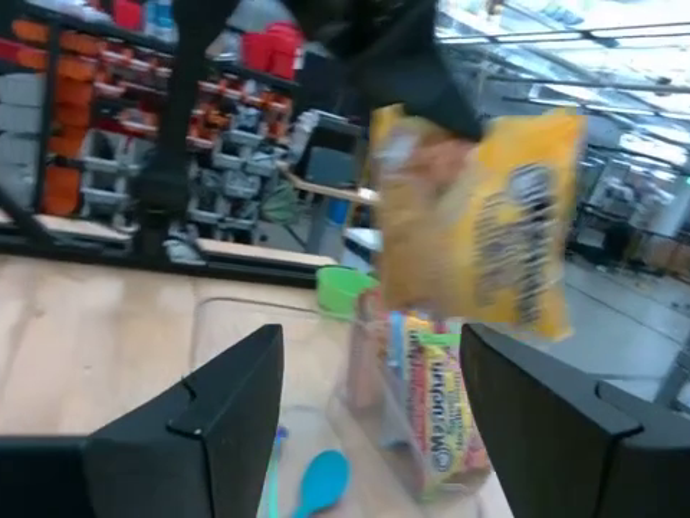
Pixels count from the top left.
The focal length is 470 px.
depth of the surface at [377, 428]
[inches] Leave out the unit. 18.9
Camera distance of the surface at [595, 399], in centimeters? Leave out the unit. 6.9
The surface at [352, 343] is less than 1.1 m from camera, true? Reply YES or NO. YES.
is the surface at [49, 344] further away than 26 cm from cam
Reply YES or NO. YES.
